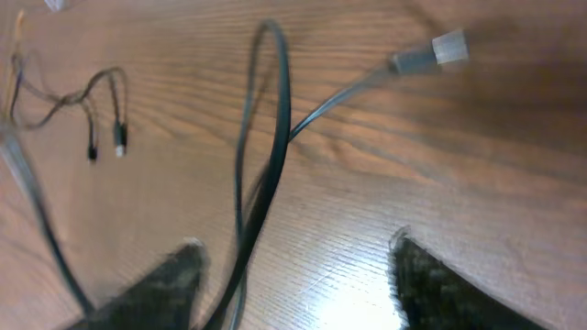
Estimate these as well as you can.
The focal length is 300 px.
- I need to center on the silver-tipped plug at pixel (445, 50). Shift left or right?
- Right for the silver-tipped plug at pixel (445, 50).
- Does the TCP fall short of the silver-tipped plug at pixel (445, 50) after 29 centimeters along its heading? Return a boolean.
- false
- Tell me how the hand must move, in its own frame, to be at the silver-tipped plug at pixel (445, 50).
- It's 10.0 centimeters to the right, 5.8 centimeters up and 13.5 centimeters forward.
